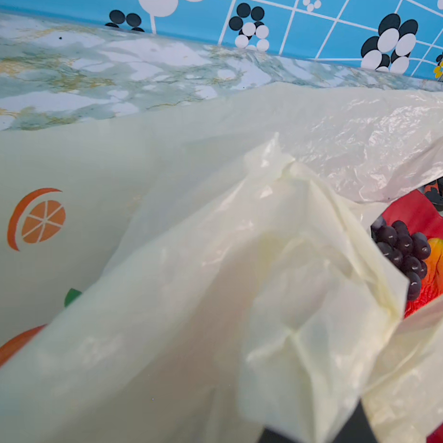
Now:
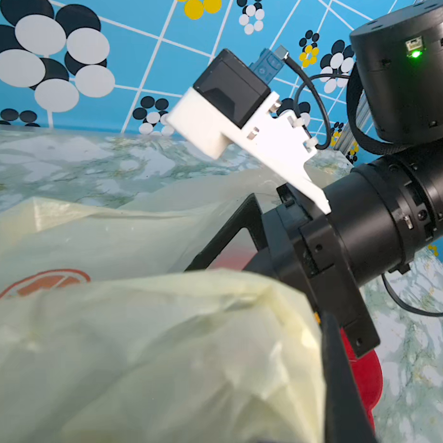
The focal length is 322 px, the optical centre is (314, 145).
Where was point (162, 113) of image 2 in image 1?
[258, 24]
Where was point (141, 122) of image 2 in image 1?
[237, 33]
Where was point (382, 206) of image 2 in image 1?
moved
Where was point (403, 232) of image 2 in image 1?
moved
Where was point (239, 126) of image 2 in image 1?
moved
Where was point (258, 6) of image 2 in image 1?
out of view
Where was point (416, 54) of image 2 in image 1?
out of view
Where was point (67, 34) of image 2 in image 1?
out of view
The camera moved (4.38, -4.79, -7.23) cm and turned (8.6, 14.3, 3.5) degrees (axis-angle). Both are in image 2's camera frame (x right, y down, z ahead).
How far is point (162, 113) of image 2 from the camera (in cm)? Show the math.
Same point in image 1: (258, 24)
Lens distortion: small, but non-square pixels can throw off triangulation
Depth by eye ≈ 62.8 cm
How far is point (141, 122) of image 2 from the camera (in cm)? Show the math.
Same point in image 1: (237, 33)
Lens distortion: small, but non-square pixels can throw off triangulation
Depth by eye ≈ 61.3 cm
